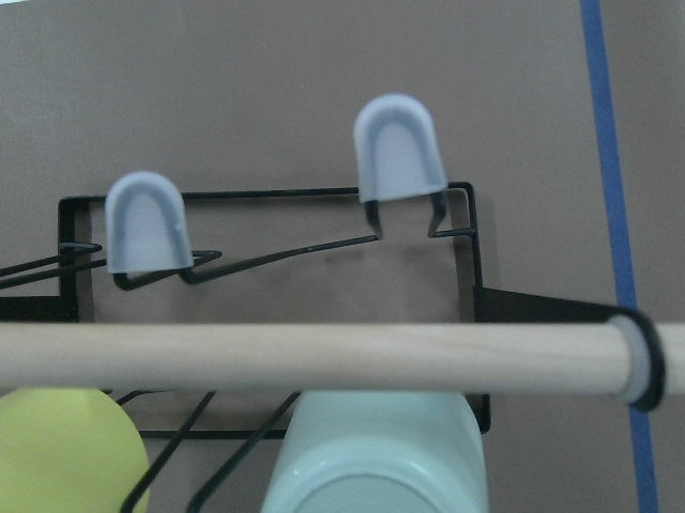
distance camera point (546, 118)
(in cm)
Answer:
The z-distance from the camera to point (546, 118) is 27.3 centimetres.
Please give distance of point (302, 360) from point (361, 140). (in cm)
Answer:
Straight-line distance, point (302, 360) to point (361, 140): 5.5 centimetres.
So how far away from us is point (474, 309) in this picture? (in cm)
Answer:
The distance from the camera to point (474, 309) is 26.9 centimetres.
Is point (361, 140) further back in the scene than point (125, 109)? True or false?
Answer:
false
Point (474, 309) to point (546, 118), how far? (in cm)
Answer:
The Euclidean distance from point (474, 309) to point (546, 118) measures 11.3 centimetres.
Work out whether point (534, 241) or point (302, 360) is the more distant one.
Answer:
Ranking point (534, 241) and point (302, 360) by depth, the farther comes out as point (534, 241).
